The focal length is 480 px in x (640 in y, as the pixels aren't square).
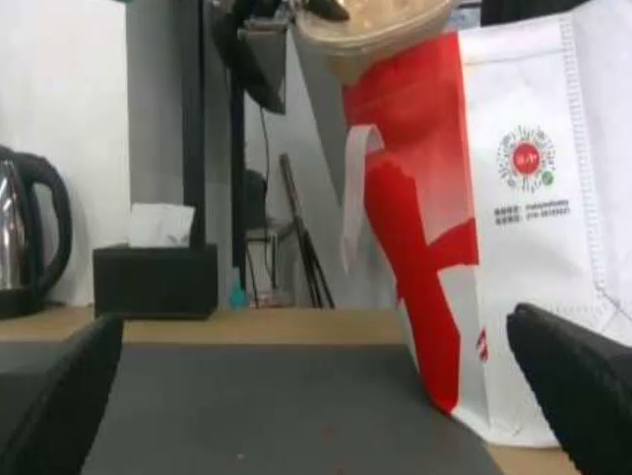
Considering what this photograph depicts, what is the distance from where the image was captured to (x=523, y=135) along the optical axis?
0.416 meters

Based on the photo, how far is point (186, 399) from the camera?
18.98 inches

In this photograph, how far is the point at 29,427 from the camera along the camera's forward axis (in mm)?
77

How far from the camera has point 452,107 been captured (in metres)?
0.436

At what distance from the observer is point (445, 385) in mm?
448

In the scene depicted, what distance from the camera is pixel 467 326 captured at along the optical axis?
42.4cm

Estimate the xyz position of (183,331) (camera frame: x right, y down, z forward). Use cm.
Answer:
(-21.2, 11.5, 75.1)

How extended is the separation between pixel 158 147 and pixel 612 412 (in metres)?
1.046

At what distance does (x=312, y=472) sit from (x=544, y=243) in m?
0.234

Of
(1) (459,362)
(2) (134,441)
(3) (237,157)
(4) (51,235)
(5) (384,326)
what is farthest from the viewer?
(3) (237,157)

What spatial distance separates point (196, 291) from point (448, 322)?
49.8 centimetres

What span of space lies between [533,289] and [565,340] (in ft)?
1.072

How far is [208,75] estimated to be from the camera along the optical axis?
121.6 cm

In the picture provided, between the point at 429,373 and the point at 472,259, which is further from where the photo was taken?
the point at 429,373

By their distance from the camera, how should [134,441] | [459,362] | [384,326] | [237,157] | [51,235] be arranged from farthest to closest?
[237,157]
[51,235]
[384,326]
[459,362]
[134,441]

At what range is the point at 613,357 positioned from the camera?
9.6 cm

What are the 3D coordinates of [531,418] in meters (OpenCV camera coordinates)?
(0.176, 0.112, 0.400)

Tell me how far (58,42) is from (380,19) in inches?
28.43

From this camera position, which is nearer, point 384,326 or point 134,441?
point 134,441

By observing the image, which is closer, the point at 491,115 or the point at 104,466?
the point at 104,466

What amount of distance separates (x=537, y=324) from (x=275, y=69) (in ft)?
4.221

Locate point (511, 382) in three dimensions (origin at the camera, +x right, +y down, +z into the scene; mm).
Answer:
(162, 91, 404)

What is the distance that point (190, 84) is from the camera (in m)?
1.023
